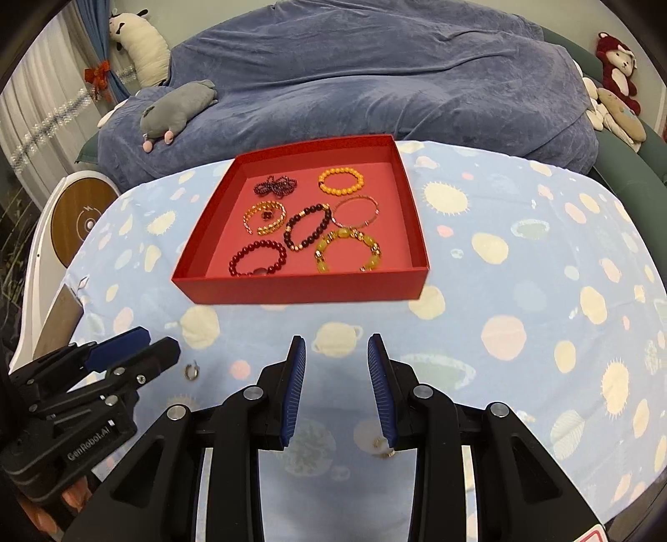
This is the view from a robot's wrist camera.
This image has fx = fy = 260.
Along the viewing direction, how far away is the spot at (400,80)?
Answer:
Approx. 76.3 centimetres
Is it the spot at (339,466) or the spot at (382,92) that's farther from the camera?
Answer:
The spot at (382,92)
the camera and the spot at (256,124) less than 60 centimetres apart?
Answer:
No
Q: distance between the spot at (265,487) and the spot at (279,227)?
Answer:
Approx. 27.9 centimetres
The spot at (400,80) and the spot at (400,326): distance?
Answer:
Approx. 100.7 centimetres
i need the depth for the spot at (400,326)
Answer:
Approx. 21.8 centimetres
